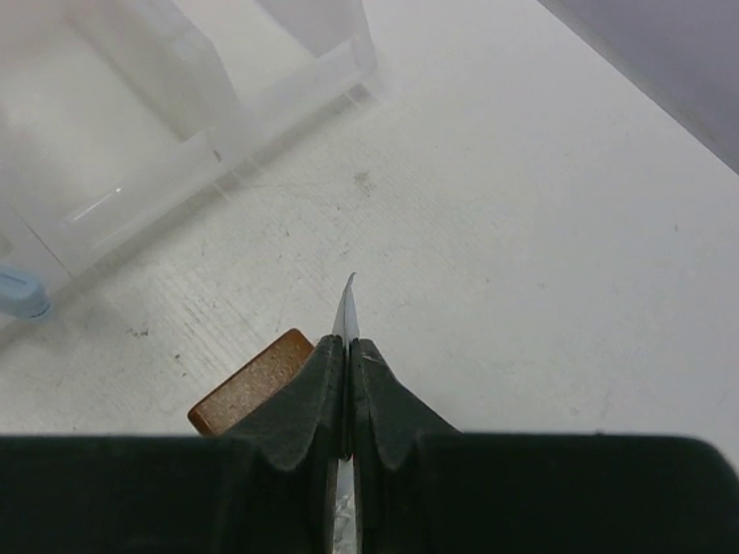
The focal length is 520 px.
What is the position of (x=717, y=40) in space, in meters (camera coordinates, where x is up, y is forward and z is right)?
(0.189, 0.424, 0.278)

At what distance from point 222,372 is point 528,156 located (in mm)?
272

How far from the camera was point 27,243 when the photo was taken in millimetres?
252

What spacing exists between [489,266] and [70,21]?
333 mm

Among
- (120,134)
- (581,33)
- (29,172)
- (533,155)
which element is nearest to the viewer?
(29,172)

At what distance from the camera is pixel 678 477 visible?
0.106 feet

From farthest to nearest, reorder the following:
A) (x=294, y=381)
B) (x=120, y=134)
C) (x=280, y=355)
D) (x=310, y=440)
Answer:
(x=120, y=134), (x=280, y=355), (x=294, y=381), (x=310, y=440)

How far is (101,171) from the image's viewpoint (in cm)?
32.4

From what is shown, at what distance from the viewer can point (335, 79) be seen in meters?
0.35

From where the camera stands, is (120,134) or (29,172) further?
(120,134)

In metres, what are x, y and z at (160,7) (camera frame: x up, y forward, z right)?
(0.148, 0.283, -0.115)

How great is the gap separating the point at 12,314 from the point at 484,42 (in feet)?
1.29

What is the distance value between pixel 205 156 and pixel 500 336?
21.4cm

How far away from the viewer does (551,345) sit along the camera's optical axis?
0.34 metres

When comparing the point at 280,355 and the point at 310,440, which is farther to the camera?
the point at 280,355

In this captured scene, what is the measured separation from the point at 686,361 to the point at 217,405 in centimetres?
31.7

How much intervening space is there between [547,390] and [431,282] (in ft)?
0.33

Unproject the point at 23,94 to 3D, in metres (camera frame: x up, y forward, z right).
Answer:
(0.119, 0.333, -0.226)

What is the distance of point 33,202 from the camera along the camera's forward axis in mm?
249

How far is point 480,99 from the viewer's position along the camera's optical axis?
41.2cm

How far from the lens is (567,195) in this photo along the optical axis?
0.39m

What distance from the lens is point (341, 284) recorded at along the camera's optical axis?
0.33 meters
